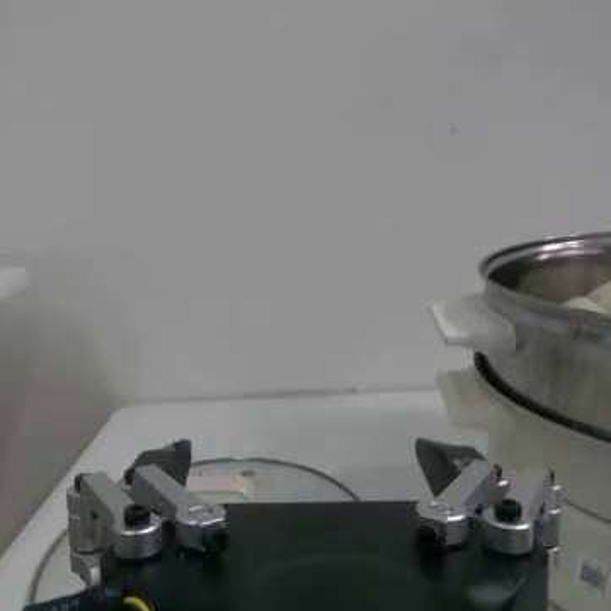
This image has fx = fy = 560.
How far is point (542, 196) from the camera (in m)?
0.663
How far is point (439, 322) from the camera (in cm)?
39.2
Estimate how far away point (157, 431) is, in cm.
69.2
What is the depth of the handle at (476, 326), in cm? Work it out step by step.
Real size ≈ 4.1 cm
Edge pixels: (442, 335), (505, 320)
Apparent size = √((505 - 442)² + (335 - 320)²) = 65 px
Distance from the camera = focal length × real size / apparent size = 560 × 4.1 / 65 = 35.3 cm
